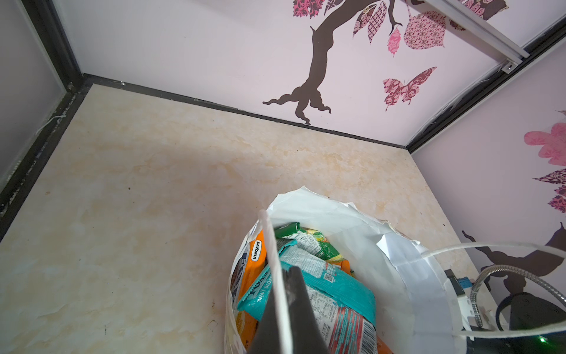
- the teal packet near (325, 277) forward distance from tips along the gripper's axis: 11 centimeters
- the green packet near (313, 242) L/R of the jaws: right
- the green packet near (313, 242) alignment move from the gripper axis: 5 centimeters to the right, then 15 centimeters down
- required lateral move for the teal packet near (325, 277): right
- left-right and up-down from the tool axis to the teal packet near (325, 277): 5 centimeters to the right, then 14 centimeters down
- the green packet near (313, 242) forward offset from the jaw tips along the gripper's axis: 17 centimeters
